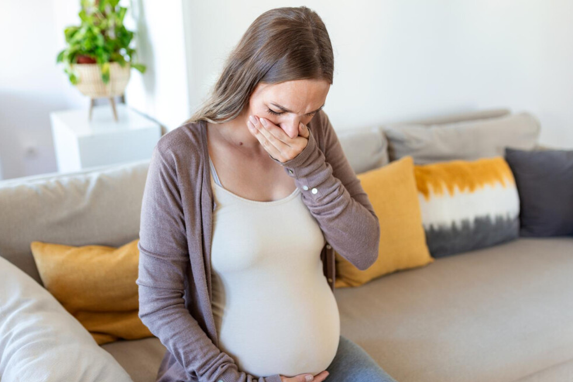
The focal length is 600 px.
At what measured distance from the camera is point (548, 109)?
287 cm

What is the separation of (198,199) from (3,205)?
647 mm

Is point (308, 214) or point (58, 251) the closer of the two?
point (308, 214)

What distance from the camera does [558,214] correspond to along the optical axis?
217 cm

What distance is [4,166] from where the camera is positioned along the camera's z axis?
12.4 ft

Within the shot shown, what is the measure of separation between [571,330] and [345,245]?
842 mm

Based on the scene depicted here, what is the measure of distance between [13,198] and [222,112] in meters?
0.70

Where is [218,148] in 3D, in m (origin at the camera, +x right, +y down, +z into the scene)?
(-0.13, -0.08, 1.18)

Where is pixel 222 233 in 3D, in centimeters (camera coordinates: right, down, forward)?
(-12, 8, 113)

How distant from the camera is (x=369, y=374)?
3.93 feet

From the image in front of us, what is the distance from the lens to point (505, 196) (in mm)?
2129

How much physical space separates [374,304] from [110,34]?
1.47m

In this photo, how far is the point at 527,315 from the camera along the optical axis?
1.70 metres

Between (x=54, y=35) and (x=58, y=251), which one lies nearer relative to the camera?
(x=58, y=251)

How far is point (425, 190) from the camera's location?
201cm

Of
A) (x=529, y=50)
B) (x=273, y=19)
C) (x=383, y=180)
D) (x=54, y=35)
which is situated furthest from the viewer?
(x=54, y=35)

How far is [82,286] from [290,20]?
83 cm

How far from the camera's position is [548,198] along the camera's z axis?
85.3 inches

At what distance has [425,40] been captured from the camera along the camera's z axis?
2415 millimetres

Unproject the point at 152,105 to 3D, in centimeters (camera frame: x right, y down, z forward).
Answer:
(-53, -34, 235)

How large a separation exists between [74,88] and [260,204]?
2.84m

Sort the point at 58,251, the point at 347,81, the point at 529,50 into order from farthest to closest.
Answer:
the point at 529,50 > the point at 347,81 > the point at 58,251

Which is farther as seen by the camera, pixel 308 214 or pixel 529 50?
pixel 529 50
